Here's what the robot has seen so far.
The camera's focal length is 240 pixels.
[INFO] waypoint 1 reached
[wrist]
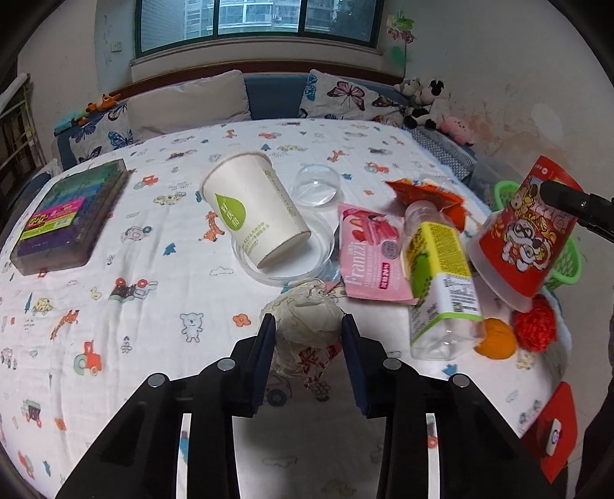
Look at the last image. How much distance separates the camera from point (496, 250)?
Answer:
0.151 m.
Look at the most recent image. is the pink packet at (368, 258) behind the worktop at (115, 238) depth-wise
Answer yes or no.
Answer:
No.
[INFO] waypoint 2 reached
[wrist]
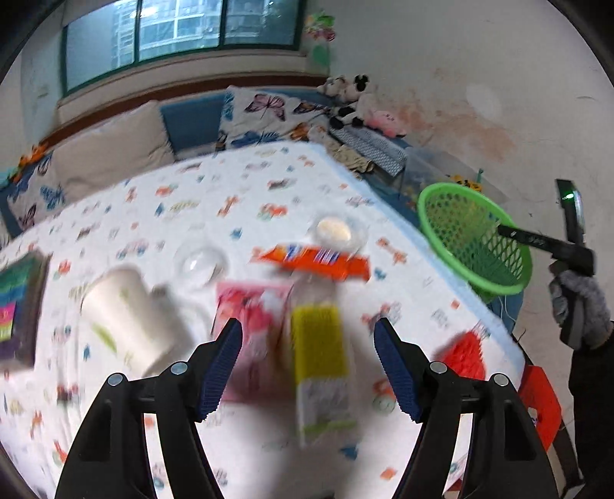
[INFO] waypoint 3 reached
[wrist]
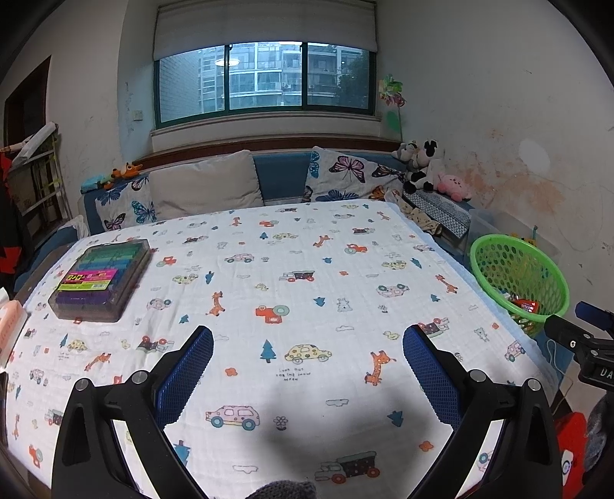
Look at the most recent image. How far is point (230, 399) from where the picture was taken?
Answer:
0.203 m.
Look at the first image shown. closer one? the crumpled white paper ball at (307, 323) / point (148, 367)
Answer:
The crumpled white paper ball at (307, 323).
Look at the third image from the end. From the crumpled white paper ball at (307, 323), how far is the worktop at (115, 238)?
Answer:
0.266 m.
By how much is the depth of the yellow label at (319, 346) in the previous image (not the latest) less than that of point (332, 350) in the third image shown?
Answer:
0.095 m.
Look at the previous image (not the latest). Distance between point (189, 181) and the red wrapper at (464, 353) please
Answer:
0.492 m.
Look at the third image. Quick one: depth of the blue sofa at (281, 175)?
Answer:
1.275 m.
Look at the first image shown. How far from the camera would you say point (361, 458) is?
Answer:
0.115 m.
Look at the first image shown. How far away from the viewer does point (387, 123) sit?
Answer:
1.059 m.
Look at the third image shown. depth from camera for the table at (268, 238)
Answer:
0.482 m.
